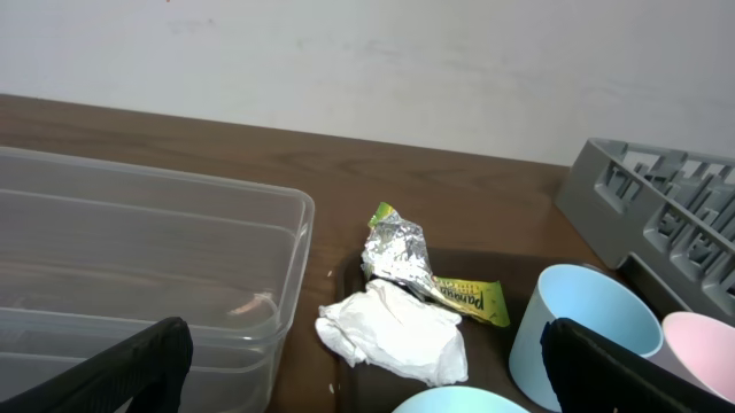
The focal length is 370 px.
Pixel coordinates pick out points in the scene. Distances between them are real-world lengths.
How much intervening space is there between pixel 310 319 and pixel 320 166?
26.4cm

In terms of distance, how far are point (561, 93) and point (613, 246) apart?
11.37 inches

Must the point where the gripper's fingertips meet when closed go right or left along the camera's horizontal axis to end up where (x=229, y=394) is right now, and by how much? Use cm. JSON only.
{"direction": "left", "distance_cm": 7.5}

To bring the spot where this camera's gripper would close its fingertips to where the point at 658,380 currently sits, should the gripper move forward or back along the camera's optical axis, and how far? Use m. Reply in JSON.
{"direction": "back", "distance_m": 0.032}

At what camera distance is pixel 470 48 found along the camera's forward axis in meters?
0.554

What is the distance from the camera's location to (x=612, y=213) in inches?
17.20

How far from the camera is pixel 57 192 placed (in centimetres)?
26.6

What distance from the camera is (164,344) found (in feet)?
0.273

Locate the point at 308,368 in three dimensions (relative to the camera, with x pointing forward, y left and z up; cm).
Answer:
(26.2, 4.4, -11.4)

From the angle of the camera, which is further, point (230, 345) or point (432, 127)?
point (432, 127)

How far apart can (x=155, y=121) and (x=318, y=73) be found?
253 millimetres

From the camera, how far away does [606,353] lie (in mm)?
74

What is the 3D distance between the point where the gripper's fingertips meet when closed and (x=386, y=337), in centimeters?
18.8

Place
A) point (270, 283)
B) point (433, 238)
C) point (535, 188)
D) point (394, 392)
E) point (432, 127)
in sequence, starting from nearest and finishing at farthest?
1. point (394, 392)
2. point (270, 283)
3. point (433, 238)
4. point (535, 188)
5. point (432, 127)

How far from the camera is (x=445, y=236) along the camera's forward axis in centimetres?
42.9

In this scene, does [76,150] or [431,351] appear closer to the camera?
[431,351]

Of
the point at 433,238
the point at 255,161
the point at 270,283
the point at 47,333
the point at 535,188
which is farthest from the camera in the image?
the point at 535,188

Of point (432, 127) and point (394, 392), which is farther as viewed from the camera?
point (432, 127)

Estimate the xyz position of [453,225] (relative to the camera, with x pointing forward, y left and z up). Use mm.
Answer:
(451, -100, -23)

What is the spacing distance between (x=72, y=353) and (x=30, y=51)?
0.568 m

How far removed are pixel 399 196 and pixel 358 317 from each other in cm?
23.7

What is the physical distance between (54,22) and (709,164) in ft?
3.106

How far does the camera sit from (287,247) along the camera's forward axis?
0.284m

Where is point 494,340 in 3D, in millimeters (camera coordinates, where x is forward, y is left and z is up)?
(309, -103, -111)

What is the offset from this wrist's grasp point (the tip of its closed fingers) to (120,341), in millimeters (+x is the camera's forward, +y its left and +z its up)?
(67, 109, -25)

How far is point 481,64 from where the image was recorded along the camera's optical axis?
1.866 feet

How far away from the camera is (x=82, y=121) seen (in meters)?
0.517
